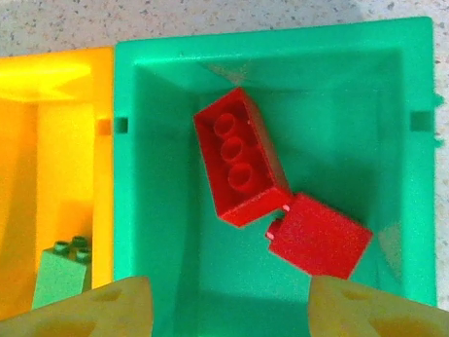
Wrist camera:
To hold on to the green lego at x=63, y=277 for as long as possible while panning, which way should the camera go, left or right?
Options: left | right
left

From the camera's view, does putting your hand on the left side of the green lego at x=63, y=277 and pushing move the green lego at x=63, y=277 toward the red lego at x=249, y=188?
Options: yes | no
yes

